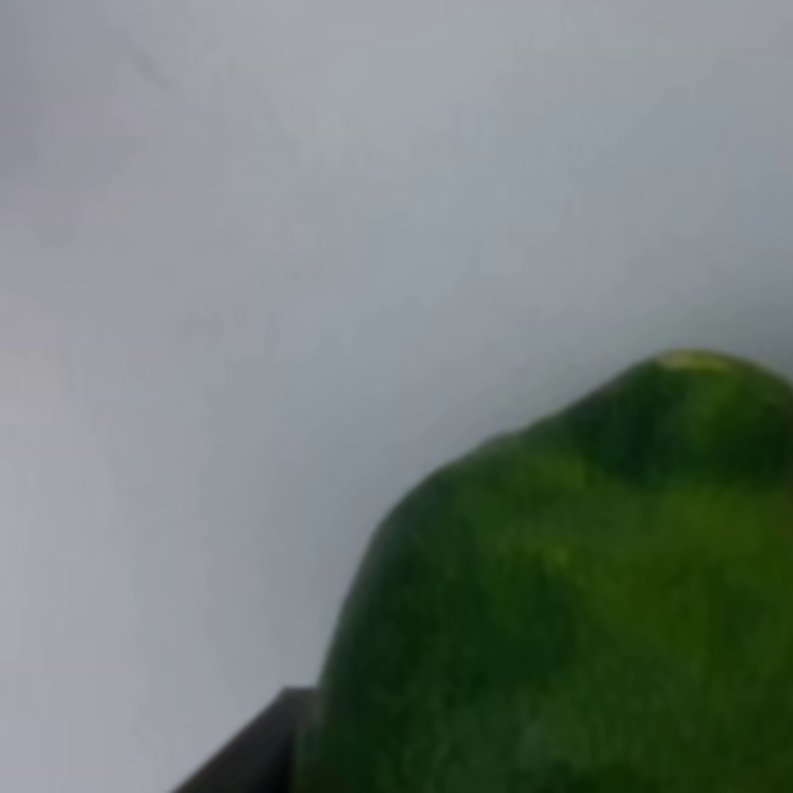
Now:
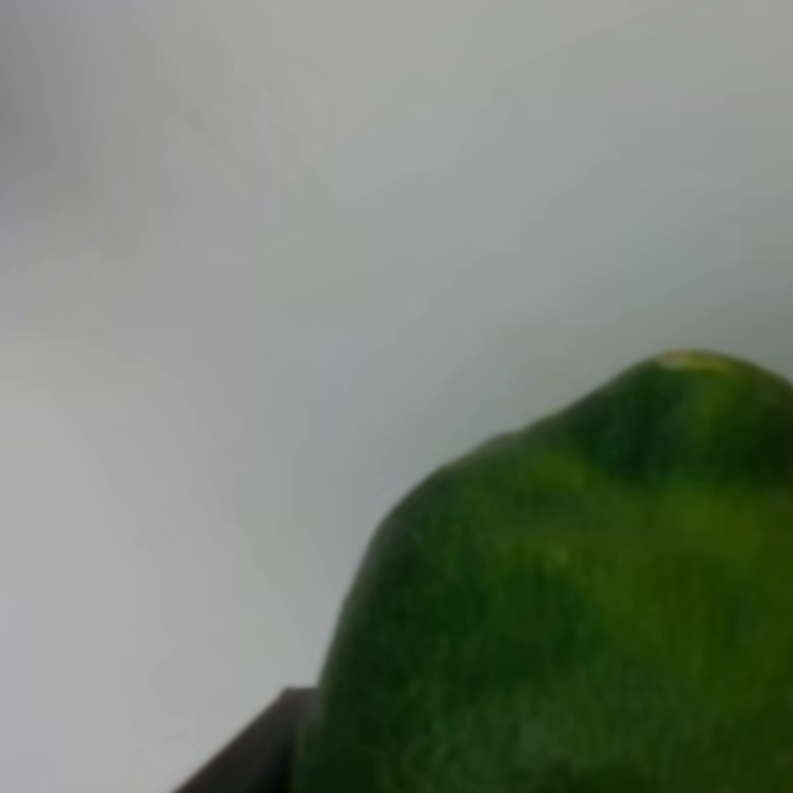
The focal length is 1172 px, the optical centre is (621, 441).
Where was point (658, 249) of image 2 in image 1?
[692, 202]
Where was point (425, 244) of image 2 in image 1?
[411, 196]
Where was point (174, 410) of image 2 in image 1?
[116, 395]
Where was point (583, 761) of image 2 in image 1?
moved
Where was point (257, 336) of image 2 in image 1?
[212, 308]
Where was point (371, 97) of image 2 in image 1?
[343, 16]
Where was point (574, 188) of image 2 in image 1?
[589, 127]
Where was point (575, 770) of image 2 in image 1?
moved
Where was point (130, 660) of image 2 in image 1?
[74, 686]
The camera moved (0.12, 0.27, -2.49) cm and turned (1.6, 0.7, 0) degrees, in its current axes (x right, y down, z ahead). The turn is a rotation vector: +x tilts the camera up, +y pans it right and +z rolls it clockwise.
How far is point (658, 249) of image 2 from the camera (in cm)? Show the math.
Match in image 1: (692, 202)
Lens distortion: small
Without the rotation = (692, 202) rotated by (-1.6, -0.7, 0) degrees = (677, 236)
Disparity in x = 677 - 658 = 19 px
Pixels from centre = 677 - 621 = 56 px
Depth = (focal length * move right - pixels from centre * move ahead) / disparity = (1172 * 0.12 - 56 * (-2.49)) / 19 = (140.64 - (-139.44)) / 19 = 280.08 / 19 = 14.7 cm
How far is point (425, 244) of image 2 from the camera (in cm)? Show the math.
Match in image 1: (411, 196)
Lens distortion: small
Without the rotation = (411, 196) rotated by (-1.6, -0.7, 0) degrees = (397, 229)
Disparity in x = 397 - 425 = -28 px
Pixels from centre = 397 - 621 = -224 px
Depth = (focal length * move right - pixels from centre * move ahead) / disparity = (1172 * 0.12 - (-224) * (-2.49)) / (-28) = (140.64 - 557.76) / (-28) = -417.12 / (-28) = 14.9 cm
